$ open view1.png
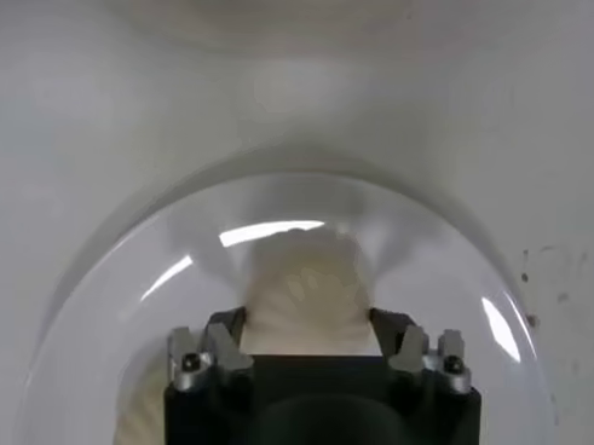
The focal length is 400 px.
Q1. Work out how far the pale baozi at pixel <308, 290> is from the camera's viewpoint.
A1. 23.7 centimeters

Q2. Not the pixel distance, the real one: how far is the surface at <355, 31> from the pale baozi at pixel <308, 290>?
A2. 17.8 centimeters

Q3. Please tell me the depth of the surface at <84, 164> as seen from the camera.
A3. 24.9 centimeters

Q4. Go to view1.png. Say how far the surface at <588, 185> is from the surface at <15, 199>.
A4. 38.7 centimeters

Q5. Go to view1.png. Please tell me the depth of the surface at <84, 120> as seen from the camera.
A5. 25.1 centimeters

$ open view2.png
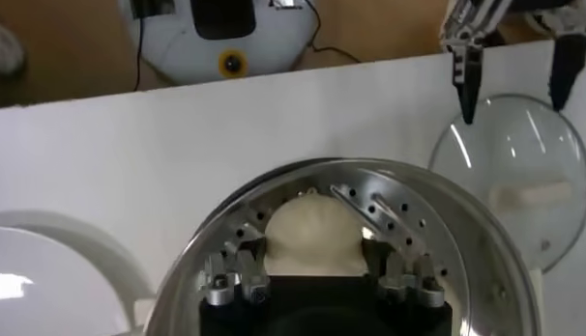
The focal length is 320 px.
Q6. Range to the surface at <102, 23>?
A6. 103.8 centimeters

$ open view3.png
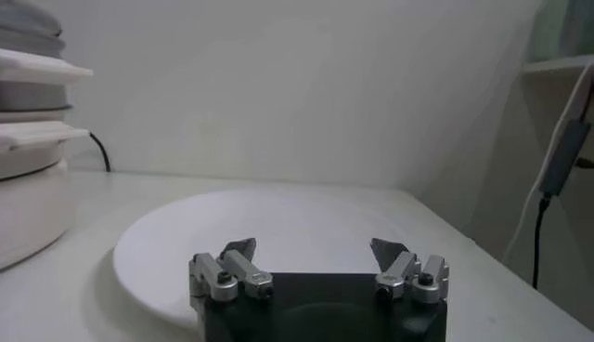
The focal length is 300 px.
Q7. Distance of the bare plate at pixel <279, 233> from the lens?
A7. 40.9 centimeters

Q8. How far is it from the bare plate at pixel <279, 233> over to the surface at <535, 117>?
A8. 61.2 centimeters

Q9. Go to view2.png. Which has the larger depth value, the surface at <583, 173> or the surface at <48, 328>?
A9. The surface at <583, 173>

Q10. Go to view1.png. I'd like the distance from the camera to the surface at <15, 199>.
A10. 24.4 centimeters

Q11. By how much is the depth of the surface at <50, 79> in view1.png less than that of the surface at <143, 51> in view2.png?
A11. 61.1 centimeters

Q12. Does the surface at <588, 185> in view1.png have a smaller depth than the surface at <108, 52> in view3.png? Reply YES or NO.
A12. YES

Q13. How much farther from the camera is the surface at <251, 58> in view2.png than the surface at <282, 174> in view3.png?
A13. 25.4 centimeters

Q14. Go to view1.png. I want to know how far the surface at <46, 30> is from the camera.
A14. 25.2 centimeters

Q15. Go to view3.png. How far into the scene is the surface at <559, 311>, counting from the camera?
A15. 29.0 centimeters

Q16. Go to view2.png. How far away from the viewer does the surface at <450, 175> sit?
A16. 45.5 centimeters

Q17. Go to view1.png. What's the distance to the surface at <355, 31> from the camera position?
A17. 27.1 centimeters

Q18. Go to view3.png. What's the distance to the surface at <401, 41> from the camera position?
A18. 59.4 centimeters

